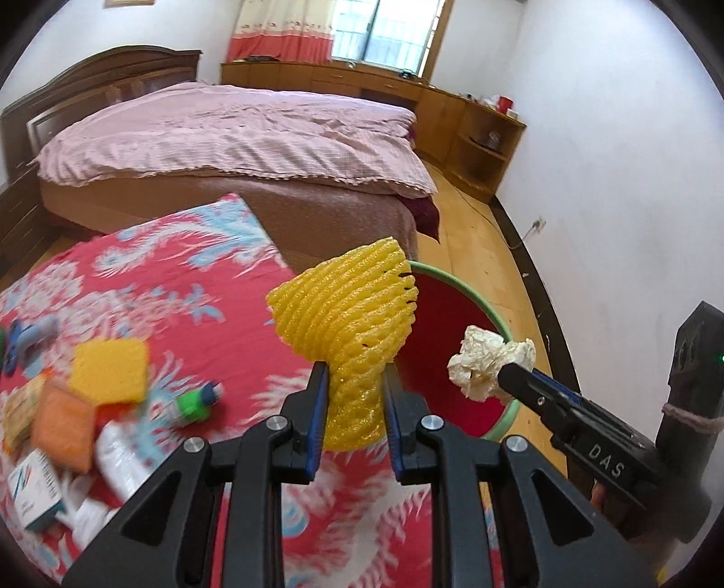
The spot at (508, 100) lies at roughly 178.2 cm from the camera.
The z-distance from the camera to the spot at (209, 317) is 21.4 cm.
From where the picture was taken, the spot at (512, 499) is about 4.9 cm away.
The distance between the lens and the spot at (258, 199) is 63.8 cm.
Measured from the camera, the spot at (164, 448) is 13.2 cm away.
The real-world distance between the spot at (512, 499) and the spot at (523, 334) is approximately 129.0 cm.
